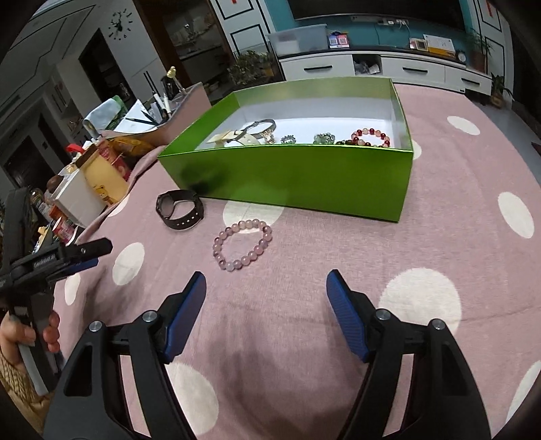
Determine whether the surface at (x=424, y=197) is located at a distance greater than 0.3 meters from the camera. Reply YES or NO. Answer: NO
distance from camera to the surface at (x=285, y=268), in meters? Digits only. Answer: 0.168
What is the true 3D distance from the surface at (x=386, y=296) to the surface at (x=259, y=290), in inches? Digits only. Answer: 3.9
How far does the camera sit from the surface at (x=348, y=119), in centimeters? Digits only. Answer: 28.4
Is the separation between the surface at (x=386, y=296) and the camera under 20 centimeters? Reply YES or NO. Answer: YES
